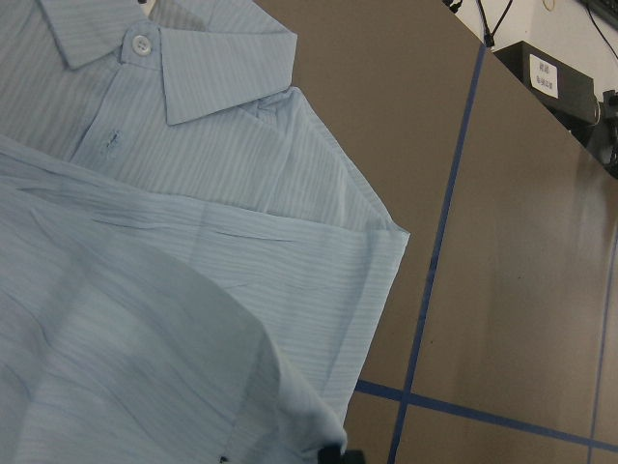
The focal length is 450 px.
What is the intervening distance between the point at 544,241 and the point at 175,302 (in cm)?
50.2

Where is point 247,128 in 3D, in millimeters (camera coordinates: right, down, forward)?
(-46, -80, 336)

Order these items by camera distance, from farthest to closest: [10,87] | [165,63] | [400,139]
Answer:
1. [400,139]
2. [165,63]
3. [10,87]

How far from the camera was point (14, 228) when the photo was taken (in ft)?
0.799

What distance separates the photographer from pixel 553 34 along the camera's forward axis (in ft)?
2.704

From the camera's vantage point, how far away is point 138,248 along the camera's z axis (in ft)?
0.870

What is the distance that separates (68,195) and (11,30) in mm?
97

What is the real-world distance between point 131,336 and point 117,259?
0.148 ft

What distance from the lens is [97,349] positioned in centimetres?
25.1

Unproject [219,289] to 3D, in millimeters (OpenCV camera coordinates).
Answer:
(-52, 32, 262)

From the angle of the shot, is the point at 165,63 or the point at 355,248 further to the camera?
the point at 355,248

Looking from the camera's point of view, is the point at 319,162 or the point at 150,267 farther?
the point at 319,162

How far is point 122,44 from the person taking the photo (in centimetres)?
28.6

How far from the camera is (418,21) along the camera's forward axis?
1.504 feet

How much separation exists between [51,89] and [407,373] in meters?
0.364

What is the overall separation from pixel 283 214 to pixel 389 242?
0.101 m

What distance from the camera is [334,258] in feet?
1.234

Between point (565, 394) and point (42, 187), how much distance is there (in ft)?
2.122

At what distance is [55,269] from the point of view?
24.9 cm

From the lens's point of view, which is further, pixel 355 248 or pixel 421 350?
pixel 421 350

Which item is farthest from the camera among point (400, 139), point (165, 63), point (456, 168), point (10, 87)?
point (456, 168)

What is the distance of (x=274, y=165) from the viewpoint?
34.8 centimetres

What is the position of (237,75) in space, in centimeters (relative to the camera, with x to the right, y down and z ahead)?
(-5.3, -11.6, 32.8)
